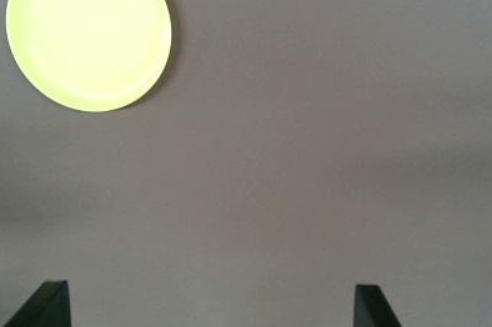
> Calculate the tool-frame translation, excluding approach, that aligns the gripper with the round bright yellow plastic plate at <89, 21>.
You'd move 16.5cm left and 12.6cm up.
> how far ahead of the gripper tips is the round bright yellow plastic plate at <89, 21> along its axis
Looks like 39.7cm.
